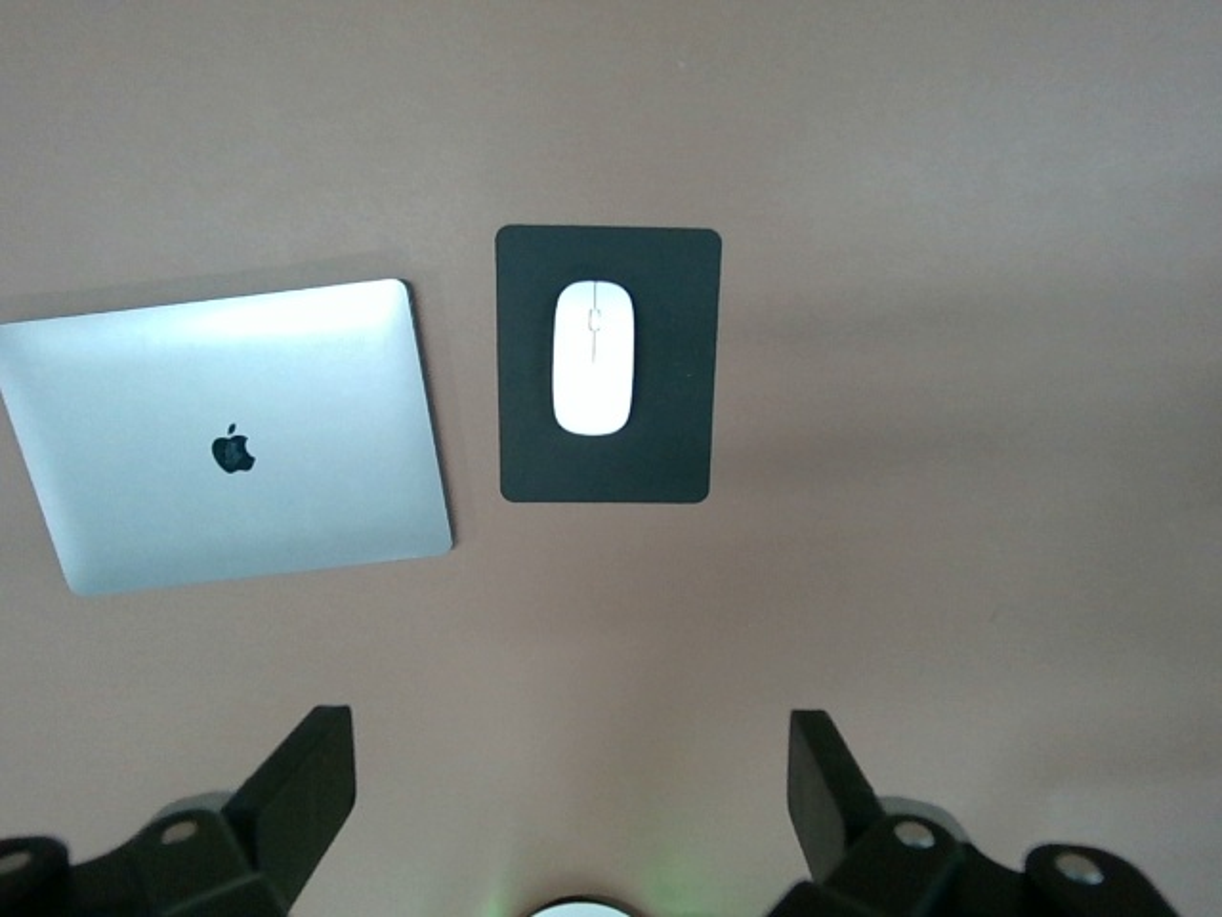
After turning this image a quarter turn counterclockwise, is the silver laptop below or above the smooth white mouse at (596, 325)?
Options: above | below
-> below
If the smooth white mouse were slid straight toward the silver laptop, would it move right or left across the image?
Options: left | right
-> left
